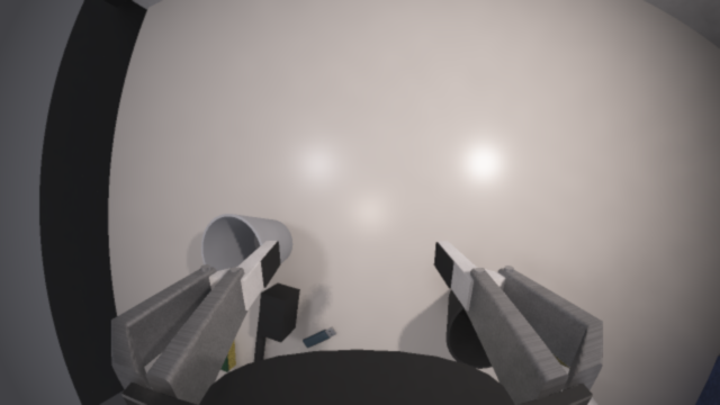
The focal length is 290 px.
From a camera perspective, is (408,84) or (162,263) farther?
(162,263)

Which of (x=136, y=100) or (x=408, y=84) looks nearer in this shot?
(x=408, y=84)

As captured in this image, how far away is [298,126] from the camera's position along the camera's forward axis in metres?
0.379

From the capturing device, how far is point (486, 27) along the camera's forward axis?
326 millimetres

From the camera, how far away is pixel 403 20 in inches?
13.71

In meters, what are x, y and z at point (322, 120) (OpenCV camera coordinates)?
(-0.051, -0.110, 0.372)

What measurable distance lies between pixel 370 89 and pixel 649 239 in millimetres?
491

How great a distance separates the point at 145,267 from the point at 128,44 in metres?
2.483

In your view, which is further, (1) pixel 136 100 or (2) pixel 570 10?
(1) pixel 136 100

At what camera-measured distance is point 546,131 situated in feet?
1.034

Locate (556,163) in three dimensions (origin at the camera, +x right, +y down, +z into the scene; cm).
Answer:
(25.9, -5.1, 31.4)

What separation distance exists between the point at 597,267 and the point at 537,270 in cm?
10.7

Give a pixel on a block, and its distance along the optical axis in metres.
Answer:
(278, 312), 0.335 metres

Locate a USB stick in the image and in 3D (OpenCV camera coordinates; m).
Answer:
(318, 338), at (-0.058, 0.191, 0.370)

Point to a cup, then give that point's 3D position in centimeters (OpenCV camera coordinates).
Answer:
(240,240), at (-16.2, 5.1, 36.0)

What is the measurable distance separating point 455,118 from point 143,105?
585 mm

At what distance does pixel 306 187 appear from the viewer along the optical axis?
37.7 cm

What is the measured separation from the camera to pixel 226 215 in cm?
28.9

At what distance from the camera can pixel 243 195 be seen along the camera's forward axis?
0.397 meters

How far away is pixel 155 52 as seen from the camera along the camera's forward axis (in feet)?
1.454
